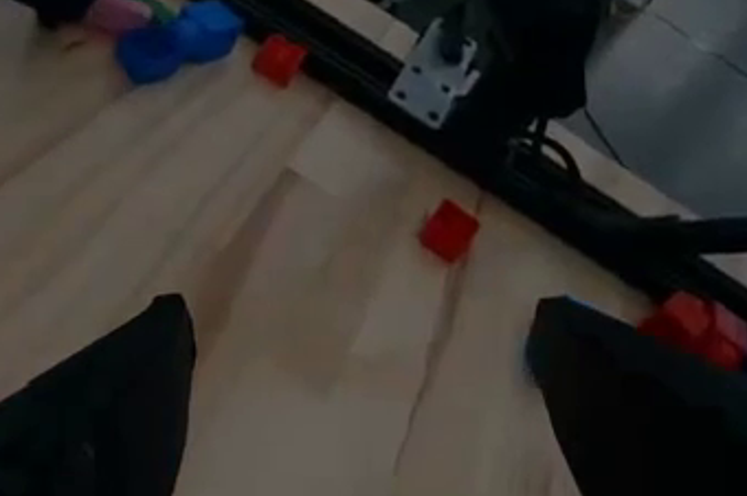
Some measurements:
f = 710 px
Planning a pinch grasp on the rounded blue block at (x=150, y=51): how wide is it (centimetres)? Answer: 4.3
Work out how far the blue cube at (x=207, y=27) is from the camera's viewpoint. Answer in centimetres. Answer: 51.5
